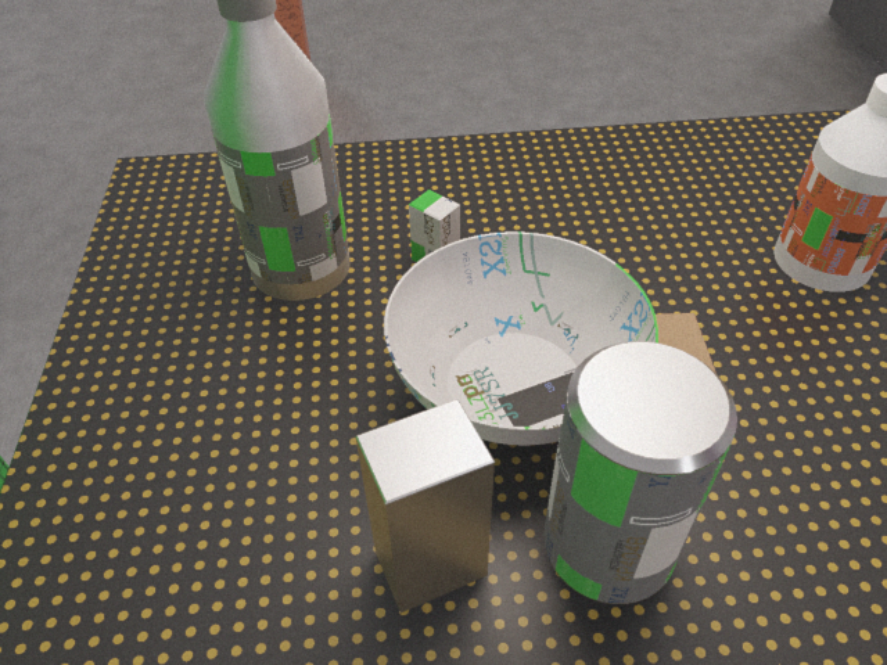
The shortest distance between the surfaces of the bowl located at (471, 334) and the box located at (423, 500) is 2 cm.
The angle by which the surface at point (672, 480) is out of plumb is 2°.
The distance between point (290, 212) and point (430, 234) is 10 cm.
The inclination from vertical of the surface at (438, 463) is 90°.
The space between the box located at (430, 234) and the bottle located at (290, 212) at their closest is 4 cm.
